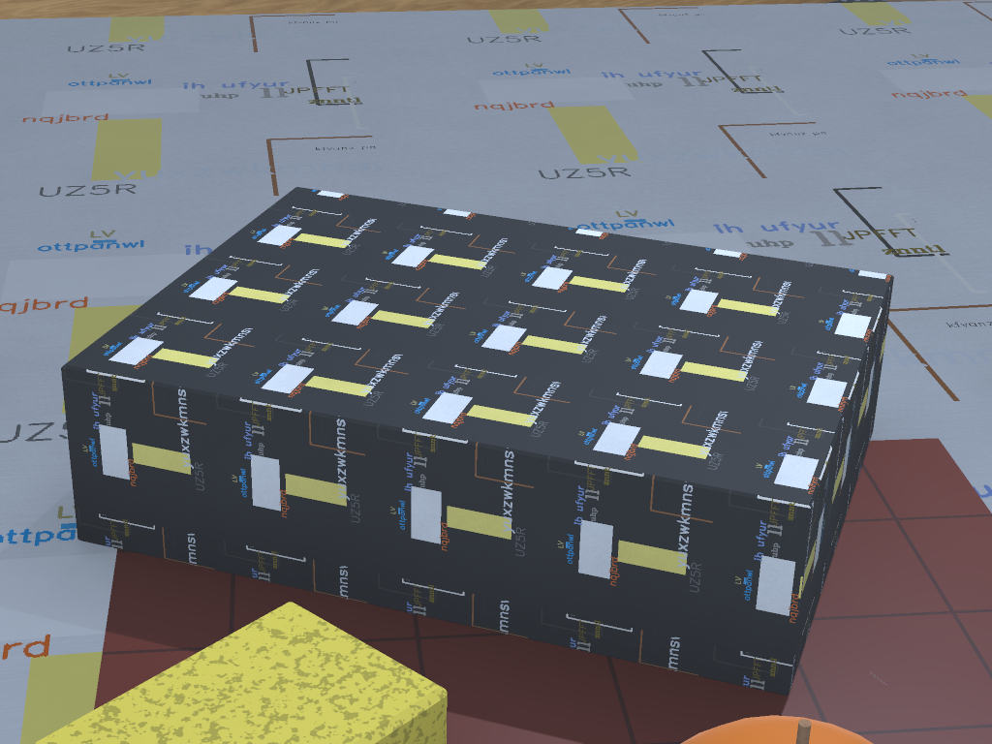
What depth would a depth sensor at the camera report for point x=345, y=259?
[A] 36.2 inches [B] 23.5 inches [C] 15.2 inches
B

Give me the depth of the box seen at x=494, y=427.
[A] 13.5 inches [B] 19.3 inches
B

Is point x=109, y=413 less than 50 inches out from the lens?
[A] Yes [B] No
A

Which is the more faraway one, point x=236, y=332 or point x=408, y=680?
[A] point x=236, y=332 [B] point x=408, y=680
A

What distance is point x=574, y=490 from the camera at?
[A] 29.7 inches [B] 18.8 inches [C] 11.9 inches [D] 7.5 inches
B

